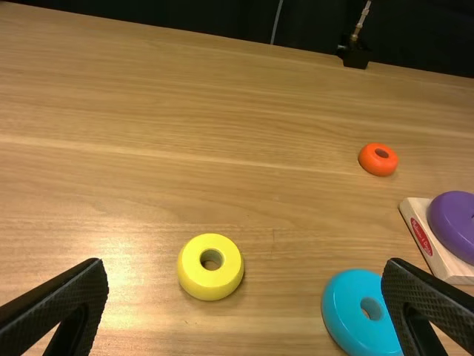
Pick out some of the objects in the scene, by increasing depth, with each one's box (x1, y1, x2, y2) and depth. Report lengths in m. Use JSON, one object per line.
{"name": "yellow ring", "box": [177, 234, 244, 300], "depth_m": 0.191}
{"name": "blue ring", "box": [321, 269, 402, 356], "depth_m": 0.194}
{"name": "wooden base", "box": [399, 197, 474, 285], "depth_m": 0.239}
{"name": "purple ring", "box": [427, 191, 474, 265], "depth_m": 0.249}
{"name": "orange ring", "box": [358, 143, 398, 177], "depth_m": 0.326}
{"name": "black clamp", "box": [336, 0, 372, 69], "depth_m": 0.540}

